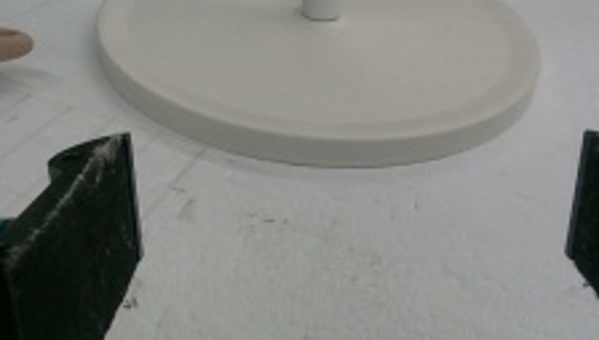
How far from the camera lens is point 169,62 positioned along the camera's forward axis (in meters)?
0.232

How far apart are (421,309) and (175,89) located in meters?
0.119

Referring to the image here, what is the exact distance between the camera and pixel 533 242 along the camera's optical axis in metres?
0.185

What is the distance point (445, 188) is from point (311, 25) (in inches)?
4.33

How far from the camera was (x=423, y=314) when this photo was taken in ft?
0.521

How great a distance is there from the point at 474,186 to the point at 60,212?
162mm

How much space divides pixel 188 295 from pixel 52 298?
0.302ft

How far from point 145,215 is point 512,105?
14.5 cm

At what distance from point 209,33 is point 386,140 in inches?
3.97

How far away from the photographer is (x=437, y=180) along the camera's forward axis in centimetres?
20.5

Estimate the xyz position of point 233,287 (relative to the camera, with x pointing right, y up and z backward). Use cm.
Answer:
(-1.8, -3.2, -16.1)

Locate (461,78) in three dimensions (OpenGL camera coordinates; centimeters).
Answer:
(6.7, 3.8, -23.9)

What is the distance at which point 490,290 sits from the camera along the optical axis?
0.168 metres

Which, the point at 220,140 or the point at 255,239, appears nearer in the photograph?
the point at 255,239

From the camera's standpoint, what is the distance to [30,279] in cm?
6.3

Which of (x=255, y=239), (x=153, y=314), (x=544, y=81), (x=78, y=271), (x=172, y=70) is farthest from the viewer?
(x=544, y=81)

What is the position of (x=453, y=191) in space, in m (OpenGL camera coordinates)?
(0.053, -0.007, -0.201)

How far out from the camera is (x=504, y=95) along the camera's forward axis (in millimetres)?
232

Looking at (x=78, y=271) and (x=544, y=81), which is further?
(x=544, y=81)

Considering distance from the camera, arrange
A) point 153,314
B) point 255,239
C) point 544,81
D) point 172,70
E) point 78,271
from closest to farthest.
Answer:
point 78,271
point 153,314
point 255,239
point 172,70
point 544,81

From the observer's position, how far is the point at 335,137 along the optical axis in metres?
0.201

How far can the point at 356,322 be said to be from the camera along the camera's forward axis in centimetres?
15.5

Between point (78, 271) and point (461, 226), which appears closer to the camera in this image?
point (78, 271)
